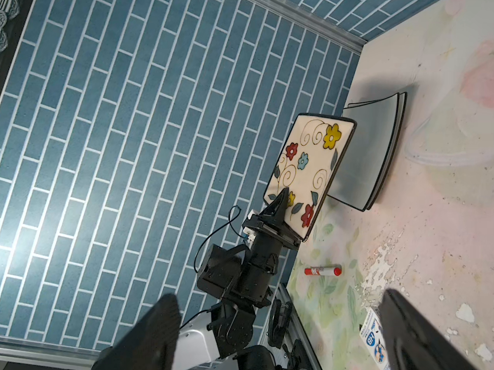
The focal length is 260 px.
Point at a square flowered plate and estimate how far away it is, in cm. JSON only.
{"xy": [320, 136], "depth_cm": 49.4}
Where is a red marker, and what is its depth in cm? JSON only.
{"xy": [320, 270], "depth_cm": 60.4}
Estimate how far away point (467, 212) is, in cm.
33.5
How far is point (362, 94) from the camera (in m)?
0.683
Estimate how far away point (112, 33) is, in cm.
67.5
